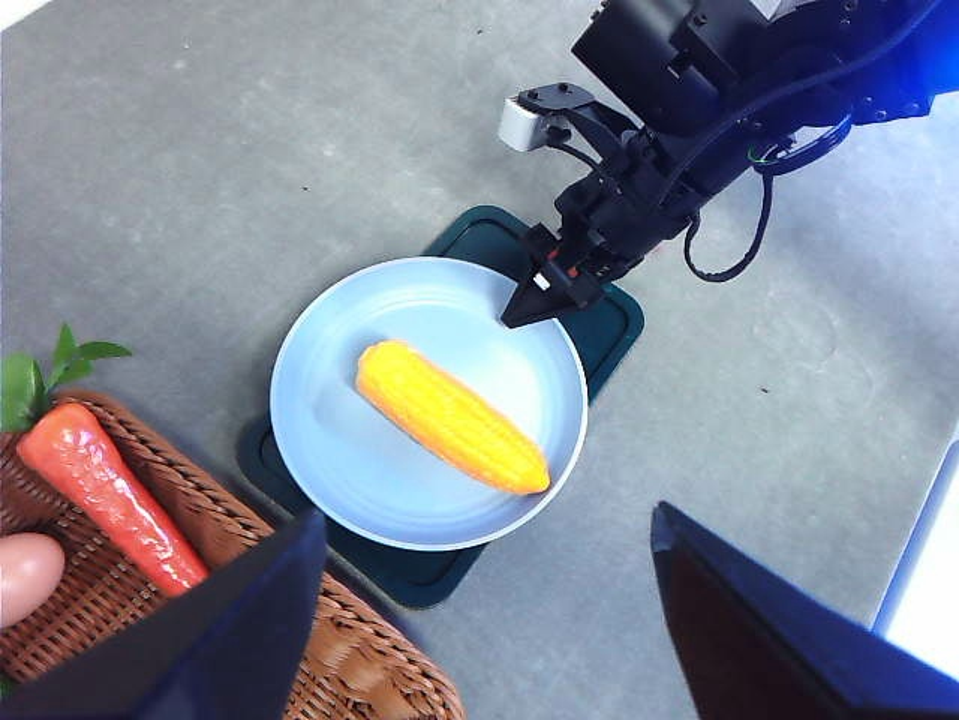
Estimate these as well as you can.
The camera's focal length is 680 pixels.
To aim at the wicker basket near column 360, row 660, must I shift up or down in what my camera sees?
down

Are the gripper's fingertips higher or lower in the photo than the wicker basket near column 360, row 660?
Higher.

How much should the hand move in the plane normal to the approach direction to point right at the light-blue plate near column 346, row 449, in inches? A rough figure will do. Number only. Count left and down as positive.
(4, 5)

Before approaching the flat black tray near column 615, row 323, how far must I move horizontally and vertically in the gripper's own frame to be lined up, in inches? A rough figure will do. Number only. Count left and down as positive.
(-4, 3)

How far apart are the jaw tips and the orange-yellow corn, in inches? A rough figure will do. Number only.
11

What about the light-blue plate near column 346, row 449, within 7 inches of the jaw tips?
Nope.

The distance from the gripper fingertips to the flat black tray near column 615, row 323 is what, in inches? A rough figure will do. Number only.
15

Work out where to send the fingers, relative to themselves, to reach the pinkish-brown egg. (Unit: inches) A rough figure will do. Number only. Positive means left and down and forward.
(10, 6, 7)

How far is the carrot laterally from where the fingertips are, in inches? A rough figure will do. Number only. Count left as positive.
8

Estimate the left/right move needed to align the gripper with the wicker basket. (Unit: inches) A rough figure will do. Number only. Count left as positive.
3

